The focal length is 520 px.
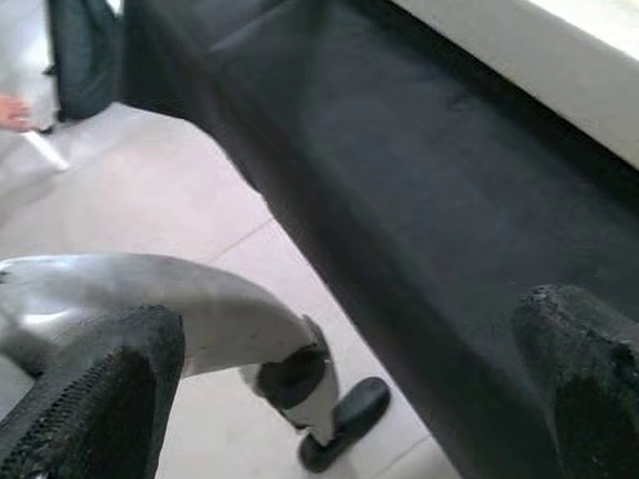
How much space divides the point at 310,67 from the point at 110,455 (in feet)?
0.714

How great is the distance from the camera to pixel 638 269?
158 mm

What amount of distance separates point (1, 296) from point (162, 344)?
23.6cm

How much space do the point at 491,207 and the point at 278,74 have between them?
0.128m

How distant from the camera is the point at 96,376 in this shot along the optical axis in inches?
2.81

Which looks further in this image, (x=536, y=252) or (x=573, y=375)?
(x=536, y=252)

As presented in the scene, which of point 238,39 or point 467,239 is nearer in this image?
point 467,239

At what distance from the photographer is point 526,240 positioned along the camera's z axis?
177 millimetres

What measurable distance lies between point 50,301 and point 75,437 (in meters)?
0.256

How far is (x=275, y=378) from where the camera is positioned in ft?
1.852

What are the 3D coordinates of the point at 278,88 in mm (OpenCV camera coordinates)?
(-20, -72, 254)

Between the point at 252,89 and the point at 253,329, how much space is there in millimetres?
248

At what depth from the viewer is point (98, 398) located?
69 mm

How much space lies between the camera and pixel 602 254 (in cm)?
16.4

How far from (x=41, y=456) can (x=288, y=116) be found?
20.0cm

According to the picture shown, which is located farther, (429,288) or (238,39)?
(238,39)

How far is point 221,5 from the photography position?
307 mm

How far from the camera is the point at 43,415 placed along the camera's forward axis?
65mm

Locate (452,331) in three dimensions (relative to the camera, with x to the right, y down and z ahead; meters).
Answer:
(0.044, 0.030, 0.171)

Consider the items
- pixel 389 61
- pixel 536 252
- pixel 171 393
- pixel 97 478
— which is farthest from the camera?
pixel 389 61

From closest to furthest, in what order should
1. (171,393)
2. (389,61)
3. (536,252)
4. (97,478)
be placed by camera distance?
(97,478) < (171,393) < (536,252) < (389,61)

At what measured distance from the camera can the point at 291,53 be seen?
263mm

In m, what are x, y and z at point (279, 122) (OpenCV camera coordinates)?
(-0.018, -0.054, 0.244)
